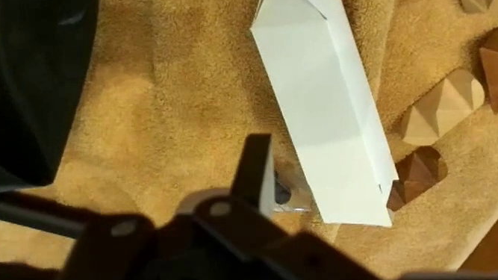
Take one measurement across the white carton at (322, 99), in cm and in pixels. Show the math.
True size ≈ 6.0 cm
Endpoints: (282, 114), (369, 84)
Size in pixels = √((369 - 282)² + (114 - 84)²) = 92 px
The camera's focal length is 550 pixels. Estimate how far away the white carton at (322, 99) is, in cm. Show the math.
Depth = focal length × true size / size in pixels = 550 × 6.0 / 92 = 35.9 cm
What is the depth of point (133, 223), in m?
0.110
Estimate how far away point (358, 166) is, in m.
0.364
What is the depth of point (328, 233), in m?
0.470
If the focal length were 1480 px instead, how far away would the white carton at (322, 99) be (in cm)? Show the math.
Depth = focal length × true size / size in pixels = 1480 × 6.0 / 92 = 96.5 cm
